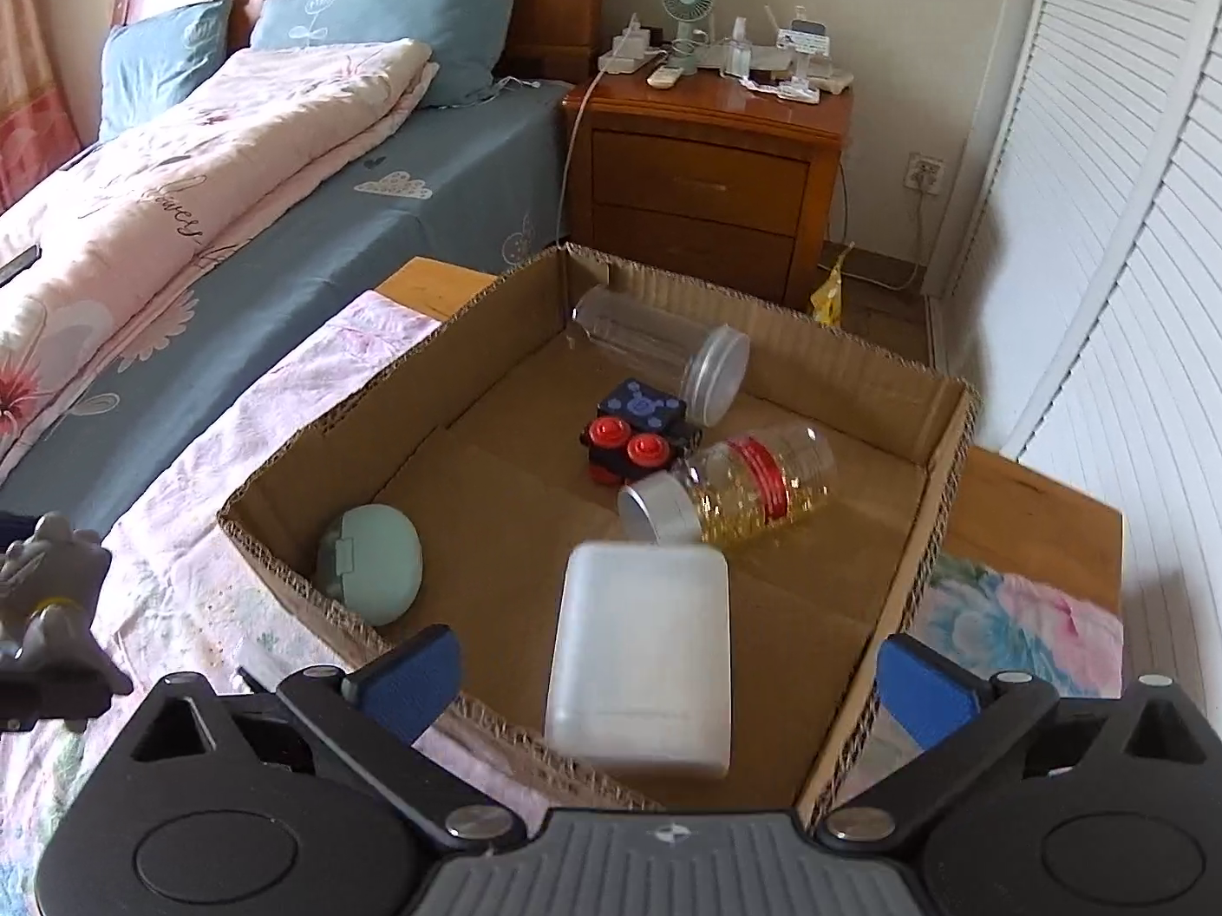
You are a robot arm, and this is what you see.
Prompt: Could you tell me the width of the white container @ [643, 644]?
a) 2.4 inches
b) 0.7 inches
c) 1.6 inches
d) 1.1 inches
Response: a) 2.4 inches

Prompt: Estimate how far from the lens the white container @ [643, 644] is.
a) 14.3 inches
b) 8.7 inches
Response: b) 8.7 inches

